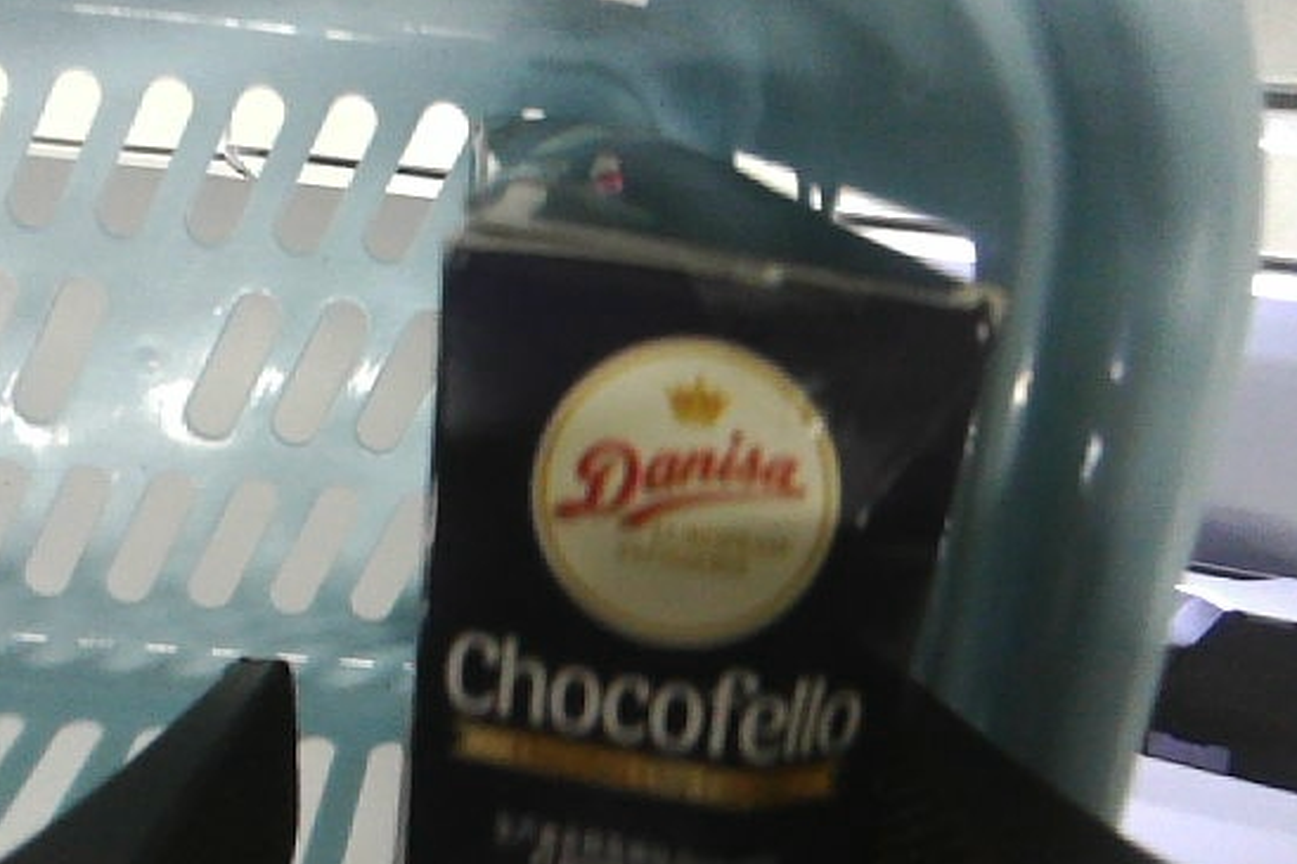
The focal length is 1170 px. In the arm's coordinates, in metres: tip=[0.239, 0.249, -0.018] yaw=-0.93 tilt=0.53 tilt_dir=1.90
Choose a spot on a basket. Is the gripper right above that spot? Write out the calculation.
Basket: at (128, 171)
Where the gripper would land: (547, 737)
Error right in the image ≈ -0.130 m
Error up in the image ≈ 0.056 m
Image right, in the arm's axes = (cos(yaw), sin(yaw)) = (cos(-0.93), sin(-0.93)) = (0.598, -0.802)
Image up, in the arm's axes = (-sin(yaw), cos(yaw)) = (0.802, 0.598)
Move = error right × image right + error up × image up = -0.130 × (0.598, -0.802) + 0.056 × (0.802, 0.598) = (-0.033, 0.138) m
New position = tip + move = (0.239, 0.249) + (-0.033, 0.138) = (0.206, 0.387) m
Length of the move = √((-0.033)² + 0.138²) = 0.142 m
Lined up (within 0.02 m)? 0.142 ≥ 0.02, so no
